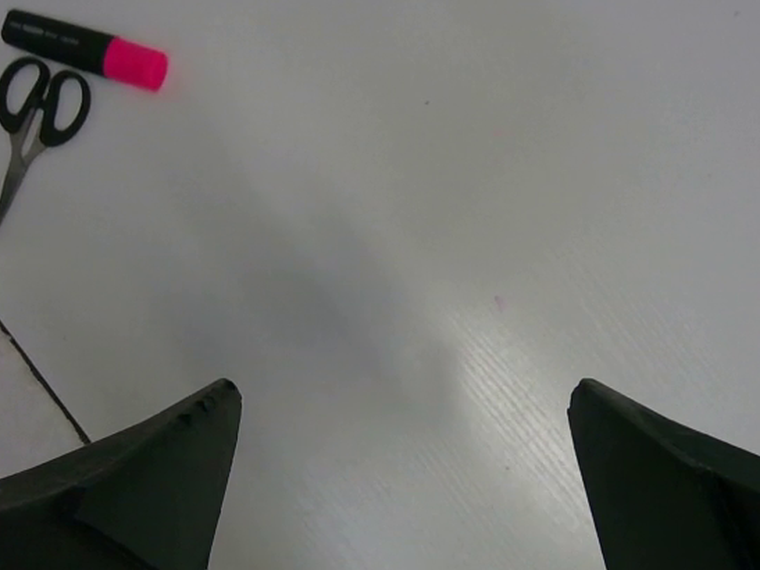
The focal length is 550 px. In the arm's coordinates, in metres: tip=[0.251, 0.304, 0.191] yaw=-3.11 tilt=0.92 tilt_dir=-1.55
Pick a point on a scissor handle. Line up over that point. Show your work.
Scissor handle: pixel (13, 121)
Spot straight below the gripper: (406, 367)
Error right in the image: about -0.253 m
Error up in the image: about 0.162 m
Image right, in the arm's axes = (cos(yaw), sin(yaw)) = (cos(-3.11), sin(-3.11)) = (-1.000, -0.032)
Image up, in the arm's axes = (-sin(yaw), cos(yaw)) = (0.032, -1.000)
Move = error right * image right + error up * image up = -0.253 * (-1.000, -0.032) + 0.162 * (0.032, -1.000) = (0.258, -0.154) m
Goal = tip + move = (0.251, 0.304) + (0.258, -0.154) = (0.509, 0.150) m
Distance to move = sqrt(0.258^2 + (-0.154)^2) = 0.300 m
Lined up before moving (within 0.02 m)? 0.300 >= 0.02, so no
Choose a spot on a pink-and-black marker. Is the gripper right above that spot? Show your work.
Pink-and-black marker: pixel (109, 56)
Spot straight below the gripper: (406, 367)
Error right in the image: about -0.185 m
Error up in the image: about 0.198 m
Image right, in the arm's axes = (cos(yaw), sin(yaw)) = (cos(-3.11), sin(-3.11)) = (-1.000, -0.032)
Image up, in the arm's axes = (-sin(yaw), cos(yaw)) = (0.032, -1.000)
Move = error right * image right + error up * image up = -0.185 * (-1.000, -0.032) + 0.198 * (0.032, -1.000) = (0.191, -0.192) m
Goal = tip + move = (0.251, 0.304) + (0.191, -0.192) = (0.442, 0.112) m
Distance to move = sqrt(0.191^2 + (-0.192)^2) = 0.271 m
Lined up (within 0.02 m)? 0.271 >= 0.02, so no
